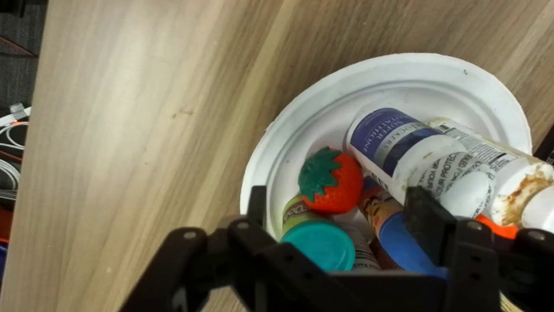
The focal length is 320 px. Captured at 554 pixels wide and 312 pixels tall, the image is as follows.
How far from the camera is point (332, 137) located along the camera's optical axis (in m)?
0.23

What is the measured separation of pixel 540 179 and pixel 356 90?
0.10 m

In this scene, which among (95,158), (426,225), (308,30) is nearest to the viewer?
(426,225)

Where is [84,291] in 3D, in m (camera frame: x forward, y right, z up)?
(0.269, -0.164, -0.113)

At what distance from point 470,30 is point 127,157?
0.25 meters

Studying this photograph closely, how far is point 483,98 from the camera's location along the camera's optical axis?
0.21m

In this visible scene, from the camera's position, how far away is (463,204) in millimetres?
139

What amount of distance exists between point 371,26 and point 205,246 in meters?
0.17

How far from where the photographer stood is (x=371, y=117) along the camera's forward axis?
20.7 centimetres

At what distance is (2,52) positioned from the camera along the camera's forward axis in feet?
3.73

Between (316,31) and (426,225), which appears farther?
(316,31)

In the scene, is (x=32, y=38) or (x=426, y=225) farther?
(x=32, y=38)

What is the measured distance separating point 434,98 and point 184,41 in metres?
0.17

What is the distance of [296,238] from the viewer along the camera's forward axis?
19.7cm

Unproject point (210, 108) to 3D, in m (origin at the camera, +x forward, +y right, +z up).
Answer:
(0.215, -0.046, 0.033)

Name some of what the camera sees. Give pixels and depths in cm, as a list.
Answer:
- teal-lidded green tub (318, 245): 19.9 cm
- white plate (298, 108): 20.0 cm
- purple label (385, 134): 18.5 cm
- orange plushie (344, 184): 20.4 cm

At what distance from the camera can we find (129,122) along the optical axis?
21.3 cm

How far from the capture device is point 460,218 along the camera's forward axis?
0.13 metres
